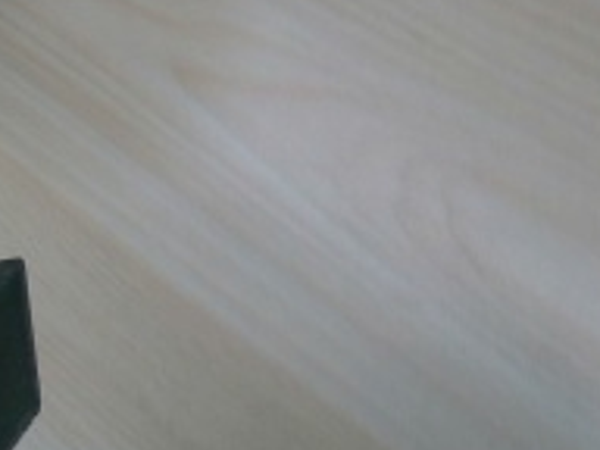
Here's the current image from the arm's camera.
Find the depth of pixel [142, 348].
16.7 cm

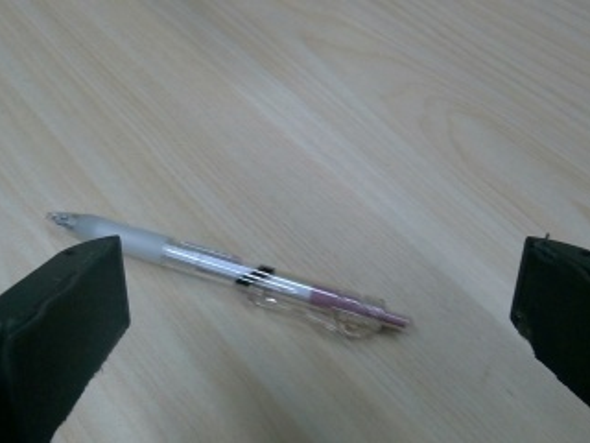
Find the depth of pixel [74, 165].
17.8 cm

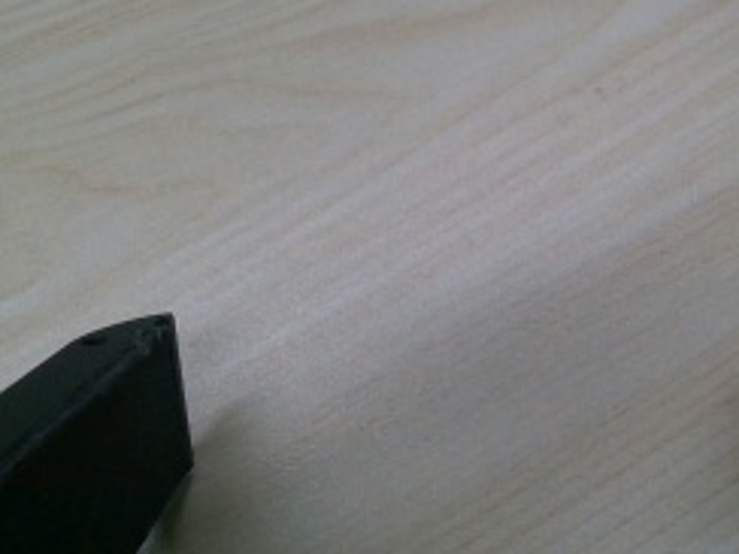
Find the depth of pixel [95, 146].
13.4 cm

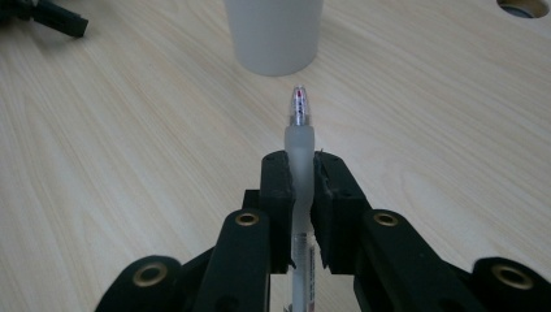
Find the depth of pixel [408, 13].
30.0 cm

